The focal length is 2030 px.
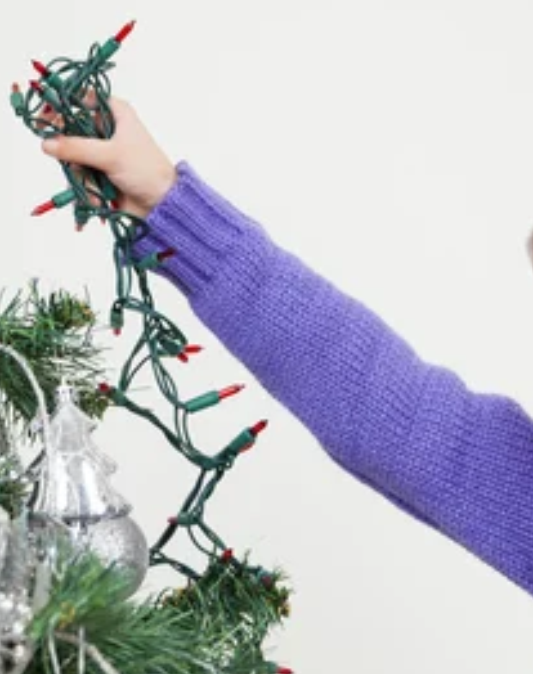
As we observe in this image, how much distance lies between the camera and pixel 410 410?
1348mm

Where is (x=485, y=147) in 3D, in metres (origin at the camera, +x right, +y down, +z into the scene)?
(0.23, -0.19, 2.13)

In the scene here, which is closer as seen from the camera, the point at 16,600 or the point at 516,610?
the point at 16,600

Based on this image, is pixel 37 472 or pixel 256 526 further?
pixel 256 526

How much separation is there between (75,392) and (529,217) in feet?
3.34

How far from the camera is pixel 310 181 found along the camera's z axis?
2044 mm

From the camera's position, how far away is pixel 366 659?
2.02m

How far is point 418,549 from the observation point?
6.68 ft

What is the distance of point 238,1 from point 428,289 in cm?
35

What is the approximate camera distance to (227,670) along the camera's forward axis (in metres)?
1.10

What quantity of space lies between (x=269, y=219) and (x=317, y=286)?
67cm

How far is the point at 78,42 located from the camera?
195 cm

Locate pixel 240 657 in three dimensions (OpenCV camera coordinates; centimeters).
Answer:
(-1, 18, 111)

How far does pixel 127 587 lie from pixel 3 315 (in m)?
0.23

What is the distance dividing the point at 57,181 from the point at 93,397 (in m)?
0.70

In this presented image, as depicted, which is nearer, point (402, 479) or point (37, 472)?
point (37, 472)

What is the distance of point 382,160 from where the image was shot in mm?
2082

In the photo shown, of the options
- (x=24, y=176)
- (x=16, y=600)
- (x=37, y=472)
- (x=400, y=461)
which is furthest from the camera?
(x=24, y=176)

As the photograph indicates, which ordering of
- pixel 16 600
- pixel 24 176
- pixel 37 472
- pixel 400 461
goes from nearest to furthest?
1. pixel 16 600
2. pixel 37 472
3. pixel 400 461
4. pixel 24 176

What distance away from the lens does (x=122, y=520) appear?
3.55 ft

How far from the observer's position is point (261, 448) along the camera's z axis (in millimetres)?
1967

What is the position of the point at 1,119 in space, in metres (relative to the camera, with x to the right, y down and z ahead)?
(-0.25, -0.20, 1.90)

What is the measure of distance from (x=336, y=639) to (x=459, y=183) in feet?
1.60
